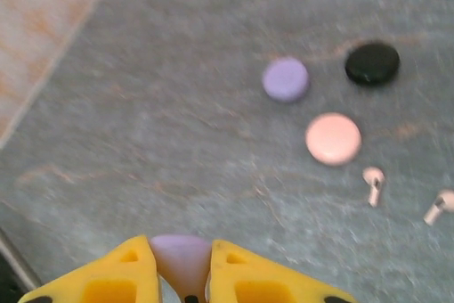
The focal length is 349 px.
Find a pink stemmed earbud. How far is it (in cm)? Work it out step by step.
Pixel: (373, 184)
Edges: (371, 167), (379, 201)
Apparent span = √((379 - 371)² + (201 - 167)²) = 35 px
Real span ≈ 3.1 cm
Distance from the camera = focal length × real span / apparent span = 349 × 3.1 / 35 = 30.9 cm
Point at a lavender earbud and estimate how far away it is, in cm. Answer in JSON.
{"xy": [180, 258], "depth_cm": 8.3}
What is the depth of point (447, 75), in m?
0.324
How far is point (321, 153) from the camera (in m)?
0.332
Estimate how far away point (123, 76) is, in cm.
53.2
